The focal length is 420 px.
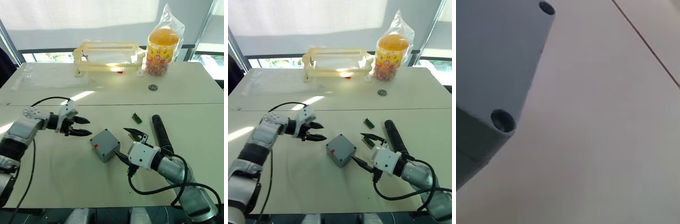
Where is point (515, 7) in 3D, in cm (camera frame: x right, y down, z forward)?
(-1.9, -3.9, 15.1)

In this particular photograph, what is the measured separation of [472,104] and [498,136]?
11mm

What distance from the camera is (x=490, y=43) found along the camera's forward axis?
5.11 inches

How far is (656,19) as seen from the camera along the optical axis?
0.350 m

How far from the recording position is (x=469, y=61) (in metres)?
0.118

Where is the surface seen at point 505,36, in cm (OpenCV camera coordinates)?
(-2.1, -2.5, 13.7)

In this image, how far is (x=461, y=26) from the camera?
0.126 meters

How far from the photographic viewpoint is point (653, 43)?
1.065ft

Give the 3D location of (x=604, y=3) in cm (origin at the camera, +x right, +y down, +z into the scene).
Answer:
(2.8, -8.2, 31.7)

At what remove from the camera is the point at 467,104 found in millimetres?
107

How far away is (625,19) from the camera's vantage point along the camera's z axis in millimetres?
321

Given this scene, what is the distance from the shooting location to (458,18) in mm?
128

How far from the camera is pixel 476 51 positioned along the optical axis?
0.404ft
